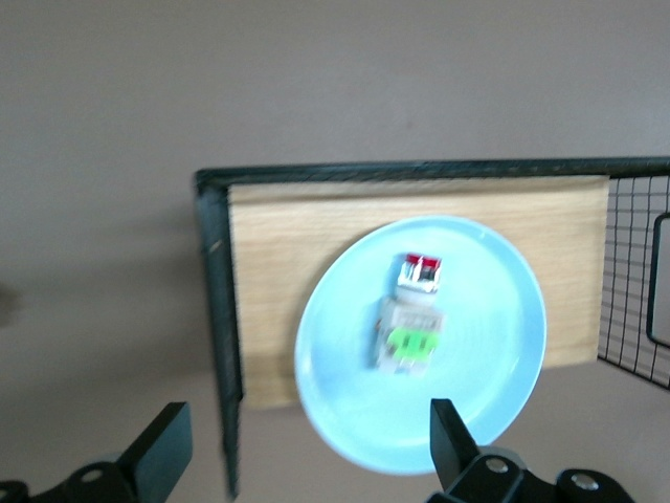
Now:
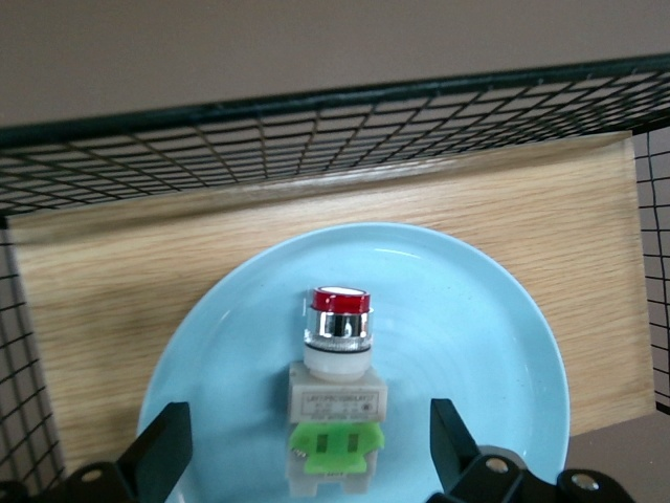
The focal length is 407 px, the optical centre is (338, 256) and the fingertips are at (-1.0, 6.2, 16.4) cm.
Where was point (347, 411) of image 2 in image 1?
[422, 325]
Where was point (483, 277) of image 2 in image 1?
[505, 258]
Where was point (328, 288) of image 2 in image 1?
[415, 253]
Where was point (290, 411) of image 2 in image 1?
[389, 321]
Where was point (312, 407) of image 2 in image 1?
[404, 320]
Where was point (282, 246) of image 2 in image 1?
[392, 225]
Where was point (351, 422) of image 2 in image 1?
[423, 332]
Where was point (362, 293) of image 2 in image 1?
[437, 259]
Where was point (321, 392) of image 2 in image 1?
[410, 312]
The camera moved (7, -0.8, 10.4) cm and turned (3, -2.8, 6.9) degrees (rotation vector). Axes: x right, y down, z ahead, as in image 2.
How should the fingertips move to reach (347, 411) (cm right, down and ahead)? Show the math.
Match in image 1: (422, 325)
Lens distortion: small
Without the rotation = (422, 325) rotated by (-3, 2.8, -6.9) degrees = (453, 336)
Shift in x = 453 - 347 = 106 px
Pixels from centre = 453 - 338 = 115 px
Depth = (focal length × move right - pixels from centre × move ahead) / shift = (407 × 7 - 115 × 10.4) / 106 = (2849 - 1196) / 106 = 1653 / 106 = 15.6 cm
Right of the camera = (x - centre x) × depth / focal length = (347 - 338) × 15.6 / 407 = 0.3 cm
Down from the camera = (y - centre y) × depth / focal length = (411 - 256) × 15.6 / 407 = 5.9 cm
Offset = (right, down, depth) - fingertips = (0.3, 5.9, 15.6) - (-1.0, 6.2, 16.4) = (1.3, -0.3, -0.8) cm
Between the fingers? yes
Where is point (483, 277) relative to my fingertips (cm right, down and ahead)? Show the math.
Match in image 1: (505, 258)
Lens distortion: small
Without the rotation = (505, 258) rotated by (-3, 2.8, -6.9) degrees = (529, 258)
Shift in x = 529 - 483 = 46 px
Pixels from centre = 529 - 338 = 191 px
Depth = (focal length × move right - pixels from centre × move ahead) / shift = (407 × 7 - 191 × 10.4) / 46 = (2849 - 1986.4) / 46 = 862.6 / 46 = 18.8 cm
Right of the camera = (x - centre x) × depth / focal length = (483 - 338) × 18.8 / 407 = 6.7 cm
Down from the camera = (y - centre y) × depth / focal length = (277 - 256) × 18.8 / 407 = 1.0 cm
Offset = (right, down, depth) - fingertips = (6.7, 1.0, 18.8) - (-1.0, 6.2, 16.4) = (7.7, -5.2, 2.4) cm
Between the fingers? no
